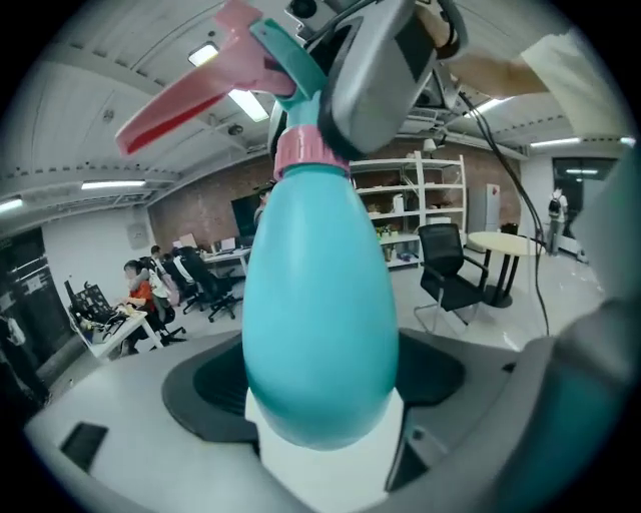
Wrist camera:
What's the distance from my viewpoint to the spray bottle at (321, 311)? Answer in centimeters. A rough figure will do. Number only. 5
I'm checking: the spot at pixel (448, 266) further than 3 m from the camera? No
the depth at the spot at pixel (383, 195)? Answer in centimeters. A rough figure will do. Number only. 254
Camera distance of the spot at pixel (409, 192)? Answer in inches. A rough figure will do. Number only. 92
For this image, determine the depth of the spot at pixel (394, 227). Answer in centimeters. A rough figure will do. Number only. 265
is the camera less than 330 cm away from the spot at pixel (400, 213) Yes
